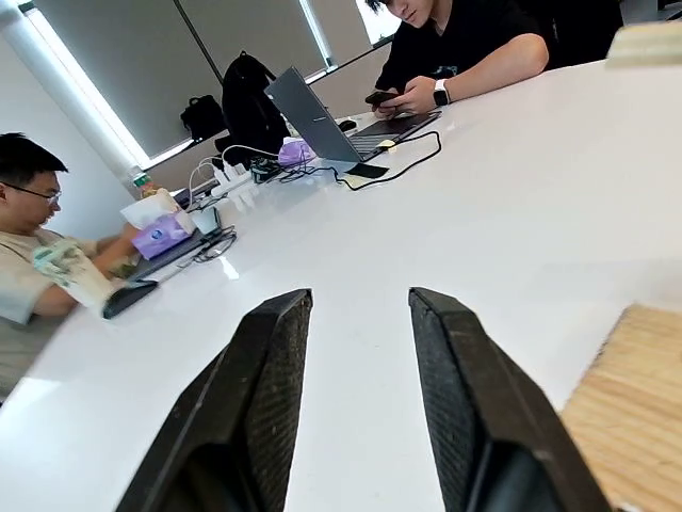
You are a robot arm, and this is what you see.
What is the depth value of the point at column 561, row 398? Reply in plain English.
I'd say 17.7 centimeters.
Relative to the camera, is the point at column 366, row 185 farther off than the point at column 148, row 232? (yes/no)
no
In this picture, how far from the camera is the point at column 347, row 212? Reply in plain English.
That's 53.9 centimeters.
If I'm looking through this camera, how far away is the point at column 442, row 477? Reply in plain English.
Roughly 7.2 centimeters from the viewpoint.
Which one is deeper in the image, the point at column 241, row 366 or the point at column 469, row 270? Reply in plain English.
The point at column 469, row 270 is further away.
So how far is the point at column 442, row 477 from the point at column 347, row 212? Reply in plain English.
They're about 49.2 centimeters apart.
